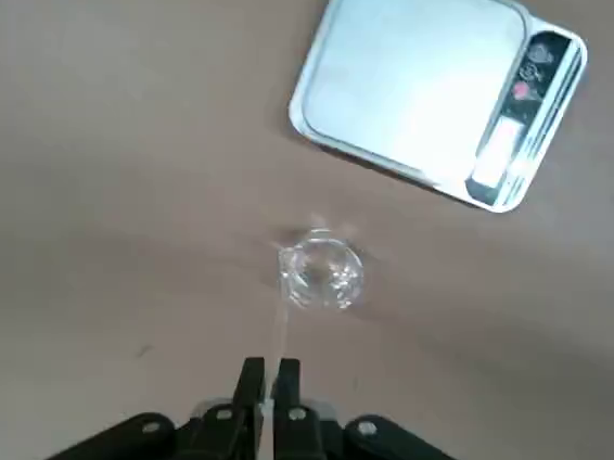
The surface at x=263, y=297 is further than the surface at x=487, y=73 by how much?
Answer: Roughly 62 mm farther from the camera.
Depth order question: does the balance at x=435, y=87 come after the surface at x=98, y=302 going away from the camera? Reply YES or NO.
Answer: NO.
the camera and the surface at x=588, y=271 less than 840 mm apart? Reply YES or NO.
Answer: YES.
